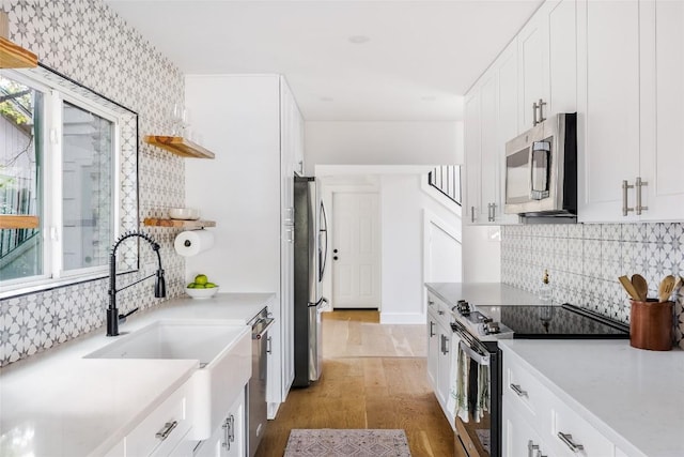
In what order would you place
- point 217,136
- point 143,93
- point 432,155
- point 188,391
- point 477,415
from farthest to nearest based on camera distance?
1. point 432,155
2. point 217,136
3. point 143,93
4. point 477,415
5. point 188,391

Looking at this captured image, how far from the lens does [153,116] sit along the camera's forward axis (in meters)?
3.06

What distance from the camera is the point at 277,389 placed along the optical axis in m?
3.51

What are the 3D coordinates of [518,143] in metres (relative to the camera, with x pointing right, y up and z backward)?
(0.91, 0.43, -2.55)

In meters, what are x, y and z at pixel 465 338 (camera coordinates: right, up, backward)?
(0.61, -0.55, -2.46)

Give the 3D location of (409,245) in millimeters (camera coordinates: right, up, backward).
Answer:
(922, -232, -6727)

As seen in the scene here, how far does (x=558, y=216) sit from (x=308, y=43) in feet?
5.79

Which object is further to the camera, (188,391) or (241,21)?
(241,21)

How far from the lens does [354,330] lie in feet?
21.4

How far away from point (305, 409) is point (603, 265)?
7.63 feet

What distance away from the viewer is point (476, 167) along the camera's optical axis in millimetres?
3818

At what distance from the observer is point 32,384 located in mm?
1487

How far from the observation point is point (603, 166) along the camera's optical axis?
1.86m

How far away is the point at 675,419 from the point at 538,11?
205cm

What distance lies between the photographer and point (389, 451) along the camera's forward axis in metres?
2.99

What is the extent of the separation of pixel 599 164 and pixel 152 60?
8.39 feet

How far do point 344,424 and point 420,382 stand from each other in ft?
3.60

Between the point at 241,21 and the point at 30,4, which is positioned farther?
the point at 241,21

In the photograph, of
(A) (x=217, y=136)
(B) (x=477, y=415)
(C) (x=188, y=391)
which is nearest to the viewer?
(C) (x=188, y=391)

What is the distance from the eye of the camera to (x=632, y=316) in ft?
6.24

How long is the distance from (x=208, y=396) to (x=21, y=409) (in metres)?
0.60

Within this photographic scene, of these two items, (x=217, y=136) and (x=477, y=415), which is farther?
(x=217, y=136)

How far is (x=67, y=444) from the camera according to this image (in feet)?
3.42
